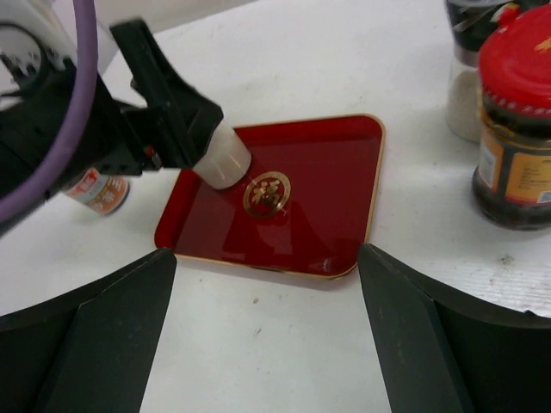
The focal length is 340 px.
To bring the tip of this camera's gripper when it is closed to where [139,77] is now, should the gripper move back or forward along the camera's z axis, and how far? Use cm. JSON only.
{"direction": "forward", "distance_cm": 6.4}

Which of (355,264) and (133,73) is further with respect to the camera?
(355,264)

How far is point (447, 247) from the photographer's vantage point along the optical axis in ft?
0.845

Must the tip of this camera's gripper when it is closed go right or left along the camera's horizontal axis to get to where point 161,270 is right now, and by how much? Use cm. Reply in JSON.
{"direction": "left", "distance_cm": 4.0}

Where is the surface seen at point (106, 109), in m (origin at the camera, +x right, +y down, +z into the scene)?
(-0.109, -0.064, 0.214)

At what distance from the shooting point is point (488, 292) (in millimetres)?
232

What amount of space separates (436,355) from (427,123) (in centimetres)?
28.4

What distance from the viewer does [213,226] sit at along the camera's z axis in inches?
14.57

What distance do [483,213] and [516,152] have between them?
0.095 meters

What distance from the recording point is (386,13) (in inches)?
16.32

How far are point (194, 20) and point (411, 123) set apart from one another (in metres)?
0.524

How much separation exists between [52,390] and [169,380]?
0.271m

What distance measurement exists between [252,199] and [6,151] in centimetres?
22.2

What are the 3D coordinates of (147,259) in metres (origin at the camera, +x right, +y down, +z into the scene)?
(-0.047, 0.018, 0.123)

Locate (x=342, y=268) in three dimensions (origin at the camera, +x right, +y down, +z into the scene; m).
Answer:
(0.055, 0.050, 0.283)

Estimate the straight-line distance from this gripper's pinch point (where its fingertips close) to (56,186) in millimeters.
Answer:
142

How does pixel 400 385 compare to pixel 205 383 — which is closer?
pixel 400 385

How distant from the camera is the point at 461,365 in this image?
67 millimetres

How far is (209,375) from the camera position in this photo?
0.292 metres

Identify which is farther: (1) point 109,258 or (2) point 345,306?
(1) point 109,258

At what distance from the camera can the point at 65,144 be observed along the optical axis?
0.577ft

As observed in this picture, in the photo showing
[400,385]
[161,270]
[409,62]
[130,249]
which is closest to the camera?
[400,385]

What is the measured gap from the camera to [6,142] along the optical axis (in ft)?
0.582

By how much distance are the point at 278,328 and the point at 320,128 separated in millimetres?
203

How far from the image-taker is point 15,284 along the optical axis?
490 millimetres

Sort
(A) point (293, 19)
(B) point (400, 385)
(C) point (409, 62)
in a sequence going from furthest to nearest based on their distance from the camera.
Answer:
(A) point (293, 19) > (C) point (409, 62) > (B) point (400, 385)

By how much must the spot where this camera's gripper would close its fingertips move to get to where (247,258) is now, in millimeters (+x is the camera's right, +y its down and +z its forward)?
(-24, 29, 183)
